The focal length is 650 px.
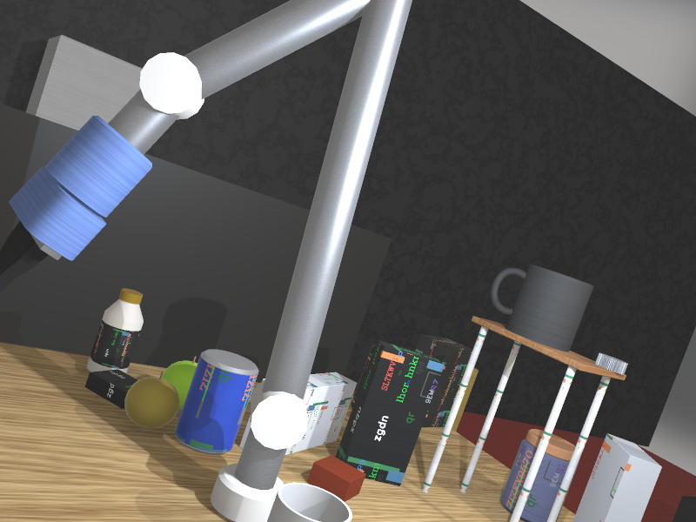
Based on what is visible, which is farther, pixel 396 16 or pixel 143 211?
pixel 143 211

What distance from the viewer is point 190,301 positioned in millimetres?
1365

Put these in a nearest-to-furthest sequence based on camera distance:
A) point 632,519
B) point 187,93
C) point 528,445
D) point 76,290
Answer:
point 187,93 → point 632,519 → point 528,445 → point 76,290

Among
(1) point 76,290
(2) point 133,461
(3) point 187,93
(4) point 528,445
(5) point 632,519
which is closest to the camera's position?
(3) point 187,93

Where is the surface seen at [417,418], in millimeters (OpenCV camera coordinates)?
(93, 213, 881)

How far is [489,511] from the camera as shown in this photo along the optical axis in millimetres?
913

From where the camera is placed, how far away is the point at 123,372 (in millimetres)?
888

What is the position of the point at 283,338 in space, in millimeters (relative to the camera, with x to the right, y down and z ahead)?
(-65, 78, 650)

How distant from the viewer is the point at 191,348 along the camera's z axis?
1.392 m

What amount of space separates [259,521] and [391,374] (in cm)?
28.1

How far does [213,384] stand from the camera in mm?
769

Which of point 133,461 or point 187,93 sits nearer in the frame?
point 187,93

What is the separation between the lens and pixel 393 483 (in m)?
0.887

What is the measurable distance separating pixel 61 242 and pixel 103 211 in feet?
0.165

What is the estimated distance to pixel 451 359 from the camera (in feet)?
3.983

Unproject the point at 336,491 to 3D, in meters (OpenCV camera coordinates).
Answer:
(-0.014, 0.275, 0.781)

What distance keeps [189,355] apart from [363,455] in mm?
636

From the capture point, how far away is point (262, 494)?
649 mm

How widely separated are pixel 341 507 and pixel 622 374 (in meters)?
0.427

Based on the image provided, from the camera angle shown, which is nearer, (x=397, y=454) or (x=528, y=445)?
(x=397, y=454)

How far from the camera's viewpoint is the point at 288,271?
57.85 inches

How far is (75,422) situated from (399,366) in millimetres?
400

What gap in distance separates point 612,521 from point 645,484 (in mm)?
62
